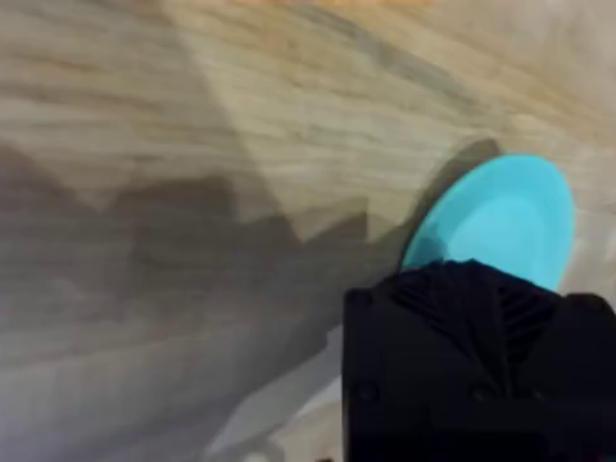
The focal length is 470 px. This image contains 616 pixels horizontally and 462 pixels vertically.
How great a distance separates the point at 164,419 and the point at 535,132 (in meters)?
0.23

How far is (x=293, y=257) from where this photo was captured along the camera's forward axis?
14.9 cm

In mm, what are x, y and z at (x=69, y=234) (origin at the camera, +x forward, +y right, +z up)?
(100, -49, -1)

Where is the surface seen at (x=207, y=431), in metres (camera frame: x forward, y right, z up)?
(0.147, -0.031, -0.063)

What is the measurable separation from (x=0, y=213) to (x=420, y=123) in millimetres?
135

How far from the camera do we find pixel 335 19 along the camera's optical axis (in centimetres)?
13.0

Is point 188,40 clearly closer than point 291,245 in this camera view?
Yes

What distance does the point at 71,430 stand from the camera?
0.11 meters

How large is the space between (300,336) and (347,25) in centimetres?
10.2

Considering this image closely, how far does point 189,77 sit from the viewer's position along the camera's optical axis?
10.7 centimetres

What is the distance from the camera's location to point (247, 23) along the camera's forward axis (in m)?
0.11

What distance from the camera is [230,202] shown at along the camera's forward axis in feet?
0.41

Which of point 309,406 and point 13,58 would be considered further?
point 309,406

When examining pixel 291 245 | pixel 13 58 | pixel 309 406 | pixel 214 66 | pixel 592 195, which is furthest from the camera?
pixel 592 195

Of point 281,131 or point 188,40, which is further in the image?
point 281,131

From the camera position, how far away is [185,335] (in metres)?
0.13

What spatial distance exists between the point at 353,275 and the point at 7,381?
107 millimetres

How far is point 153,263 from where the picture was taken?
0.12 meters

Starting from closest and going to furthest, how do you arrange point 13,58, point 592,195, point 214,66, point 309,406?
point 13,58 → point 214,66 → point 309,406 → point 592,195

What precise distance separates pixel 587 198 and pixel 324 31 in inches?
12.89

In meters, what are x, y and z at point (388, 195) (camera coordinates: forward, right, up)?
(0.174, 0.030, 0.013)

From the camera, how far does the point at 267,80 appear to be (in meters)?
0.12

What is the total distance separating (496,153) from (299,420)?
0.505 ft
